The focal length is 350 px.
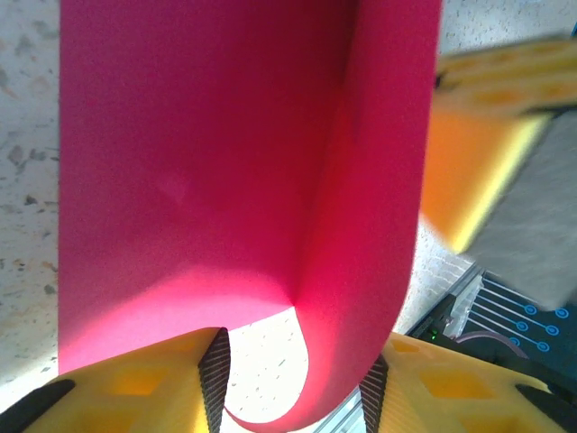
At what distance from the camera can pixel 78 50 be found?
2.73 inches

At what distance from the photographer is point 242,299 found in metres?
0.134

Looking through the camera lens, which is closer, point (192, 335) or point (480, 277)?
point (192, 335)

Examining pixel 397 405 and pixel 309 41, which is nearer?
pixel 397 405

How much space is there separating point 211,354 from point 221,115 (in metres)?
0.062

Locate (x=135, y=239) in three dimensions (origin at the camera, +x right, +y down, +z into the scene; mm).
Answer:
(-41, 6, 93)

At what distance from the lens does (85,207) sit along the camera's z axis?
0.267ft

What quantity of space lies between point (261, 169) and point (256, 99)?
0.072 feet

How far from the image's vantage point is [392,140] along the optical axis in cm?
8.0

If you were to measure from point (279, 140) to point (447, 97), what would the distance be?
0.168 ft

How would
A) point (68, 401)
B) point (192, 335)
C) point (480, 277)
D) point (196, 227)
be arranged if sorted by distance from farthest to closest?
1. point (480, 277)
2. point (196, 227)
3. point (192, 335)
4. point (68, 401)

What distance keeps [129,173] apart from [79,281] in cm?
3.0

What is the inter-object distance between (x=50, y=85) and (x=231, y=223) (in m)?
0.061

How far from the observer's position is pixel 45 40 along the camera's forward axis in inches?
2.56

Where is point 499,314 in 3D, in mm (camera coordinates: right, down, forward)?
(370, 172, 608)

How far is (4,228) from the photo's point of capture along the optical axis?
71 millimetres

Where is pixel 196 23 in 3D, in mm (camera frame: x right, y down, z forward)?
(-22, -46, 84)

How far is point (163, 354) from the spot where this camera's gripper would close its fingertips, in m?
0.034

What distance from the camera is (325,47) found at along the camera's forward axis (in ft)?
0.369

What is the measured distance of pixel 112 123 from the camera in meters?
0.079

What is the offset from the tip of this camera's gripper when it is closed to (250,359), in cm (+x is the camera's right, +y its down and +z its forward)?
(-1.9, 3.1, 6.6)

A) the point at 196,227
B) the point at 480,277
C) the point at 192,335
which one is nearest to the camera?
the point at 192,335

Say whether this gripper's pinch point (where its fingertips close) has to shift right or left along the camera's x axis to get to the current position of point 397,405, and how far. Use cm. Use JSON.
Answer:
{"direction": "right", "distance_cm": 1.8}

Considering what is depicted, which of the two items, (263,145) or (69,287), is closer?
(69,287)

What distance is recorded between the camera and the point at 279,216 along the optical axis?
0.127 m

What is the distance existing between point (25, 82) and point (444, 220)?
0.093m

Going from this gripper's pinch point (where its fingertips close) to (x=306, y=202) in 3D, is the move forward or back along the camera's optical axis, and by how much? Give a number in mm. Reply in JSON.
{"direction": "forward", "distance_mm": 39}
